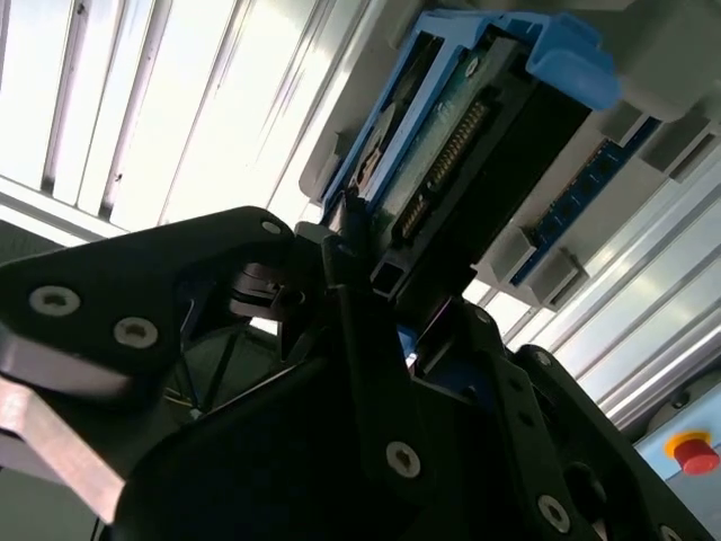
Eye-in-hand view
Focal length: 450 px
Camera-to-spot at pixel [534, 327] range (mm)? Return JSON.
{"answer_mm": 364}
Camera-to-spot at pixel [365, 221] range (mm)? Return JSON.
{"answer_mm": 145}
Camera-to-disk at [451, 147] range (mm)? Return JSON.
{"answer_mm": 108}
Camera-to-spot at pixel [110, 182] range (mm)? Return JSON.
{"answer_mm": 308}
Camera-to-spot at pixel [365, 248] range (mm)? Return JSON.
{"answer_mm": 129}
